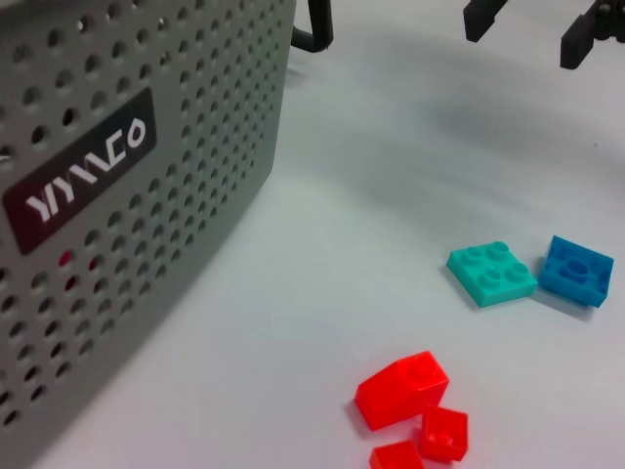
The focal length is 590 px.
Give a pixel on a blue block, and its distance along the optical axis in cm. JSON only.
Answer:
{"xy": [578, 270], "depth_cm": 30.3}

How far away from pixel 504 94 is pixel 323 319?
281 mm

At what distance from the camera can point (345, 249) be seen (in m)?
0.306

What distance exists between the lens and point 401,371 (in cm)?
23.2

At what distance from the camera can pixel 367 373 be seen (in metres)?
0.250

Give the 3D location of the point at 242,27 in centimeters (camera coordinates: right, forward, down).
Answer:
(-2.3, 22.1, -7.8)

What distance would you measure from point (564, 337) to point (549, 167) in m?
0.148

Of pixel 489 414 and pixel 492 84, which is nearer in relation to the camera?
pixel 489 414

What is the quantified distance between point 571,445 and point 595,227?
6.05 inches

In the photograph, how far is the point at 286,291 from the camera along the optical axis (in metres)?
0.279

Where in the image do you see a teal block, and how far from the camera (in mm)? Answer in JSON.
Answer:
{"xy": [492, 272], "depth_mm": 291}

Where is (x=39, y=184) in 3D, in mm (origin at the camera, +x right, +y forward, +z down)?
(-66, 149, -14)

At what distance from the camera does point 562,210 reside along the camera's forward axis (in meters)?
0.354

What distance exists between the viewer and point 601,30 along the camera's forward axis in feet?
0.961

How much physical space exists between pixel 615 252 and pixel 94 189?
28.2 cm

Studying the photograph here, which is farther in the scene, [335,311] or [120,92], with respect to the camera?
[335,311]

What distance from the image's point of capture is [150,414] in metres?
0.225

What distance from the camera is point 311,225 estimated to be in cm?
31.7

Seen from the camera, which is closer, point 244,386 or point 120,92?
point 120,92
